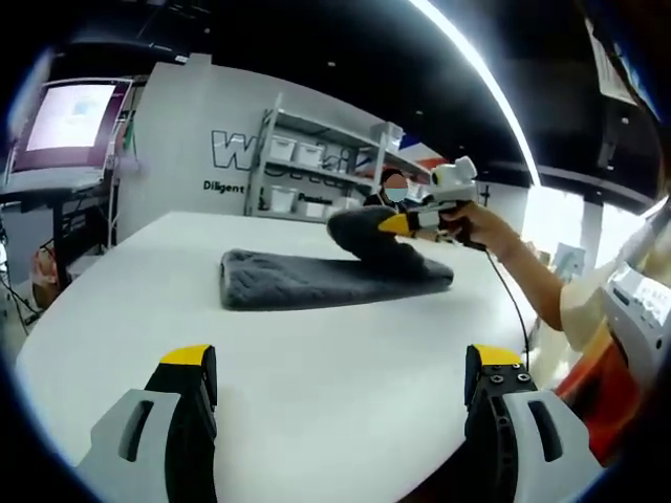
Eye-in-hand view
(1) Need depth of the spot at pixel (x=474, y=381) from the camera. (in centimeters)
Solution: 7.6 cm
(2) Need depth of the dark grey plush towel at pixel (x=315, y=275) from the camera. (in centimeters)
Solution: 31.3 cm
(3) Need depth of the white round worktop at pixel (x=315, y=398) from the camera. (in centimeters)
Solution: 12.2 cm
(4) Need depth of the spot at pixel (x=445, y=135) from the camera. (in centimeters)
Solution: 355.9 cm
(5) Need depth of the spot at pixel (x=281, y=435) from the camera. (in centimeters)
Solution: 8.7 cm
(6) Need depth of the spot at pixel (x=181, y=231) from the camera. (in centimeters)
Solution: 50.3 cm
